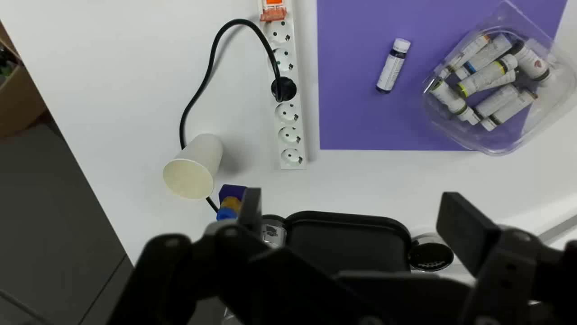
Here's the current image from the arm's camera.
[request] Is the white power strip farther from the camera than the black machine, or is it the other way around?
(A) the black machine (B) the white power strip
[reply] A
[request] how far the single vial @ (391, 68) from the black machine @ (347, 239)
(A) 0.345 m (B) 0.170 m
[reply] A
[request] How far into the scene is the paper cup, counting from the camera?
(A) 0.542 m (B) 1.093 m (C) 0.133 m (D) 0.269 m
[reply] A
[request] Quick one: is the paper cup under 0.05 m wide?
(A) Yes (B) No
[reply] B
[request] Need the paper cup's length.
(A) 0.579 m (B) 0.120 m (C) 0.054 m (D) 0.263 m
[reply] B
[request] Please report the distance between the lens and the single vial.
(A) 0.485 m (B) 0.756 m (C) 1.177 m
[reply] A
